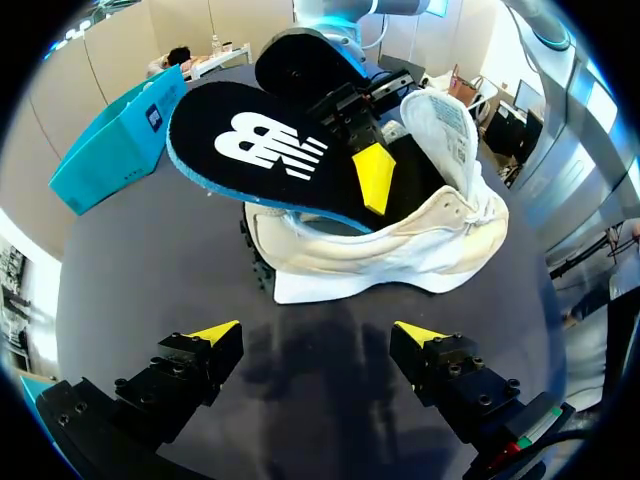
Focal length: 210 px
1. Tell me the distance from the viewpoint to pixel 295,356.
The estimated depth of pixel 295,356 from the camera is 16.9 cm.
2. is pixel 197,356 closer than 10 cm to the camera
Yes
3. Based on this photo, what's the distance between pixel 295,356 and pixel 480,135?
The actual distance between pixel 295,356 and pixel 480,135 is close to 282.2 cm.
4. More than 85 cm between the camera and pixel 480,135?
Yes
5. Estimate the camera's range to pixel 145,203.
The distance between the lens and pixel 145,203 is 25.4 cm.
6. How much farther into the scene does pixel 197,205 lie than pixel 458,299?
Measured from the camera, pixel 197,205 sits behind pixel 458,299 by 5.8 cm.
